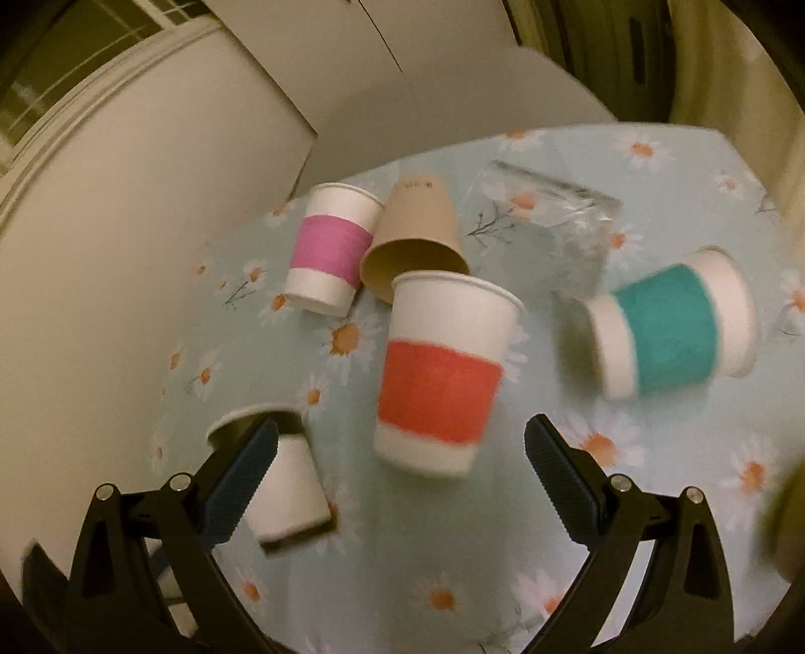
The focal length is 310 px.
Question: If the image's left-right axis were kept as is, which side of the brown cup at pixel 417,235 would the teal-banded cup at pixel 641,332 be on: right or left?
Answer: Right

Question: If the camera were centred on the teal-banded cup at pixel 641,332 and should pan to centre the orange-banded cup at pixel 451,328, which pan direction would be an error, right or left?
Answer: Right

